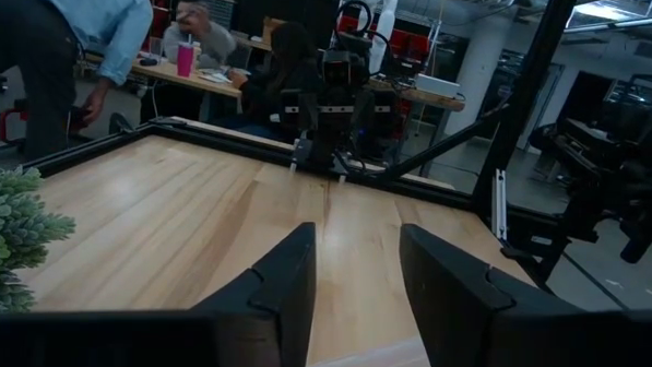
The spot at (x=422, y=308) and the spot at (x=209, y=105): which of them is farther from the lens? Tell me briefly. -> That's the spot at (x=209, y=105).
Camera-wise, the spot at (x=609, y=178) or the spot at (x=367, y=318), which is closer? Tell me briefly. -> The spot at (x=367, y=318) is closer to the camera.
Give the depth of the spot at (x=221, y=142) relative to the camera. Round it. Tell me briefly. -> Looks like 79 centimeters.
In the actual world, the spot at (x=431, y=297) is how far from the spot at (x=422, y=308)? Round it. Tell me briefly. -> Close to 1 centimeter.
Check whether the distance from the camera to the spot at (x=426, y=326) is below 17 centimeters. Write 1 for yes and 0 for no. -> 1
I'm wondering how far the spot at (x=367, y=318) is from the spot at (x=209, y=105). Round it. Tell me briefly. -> 253 centimeters
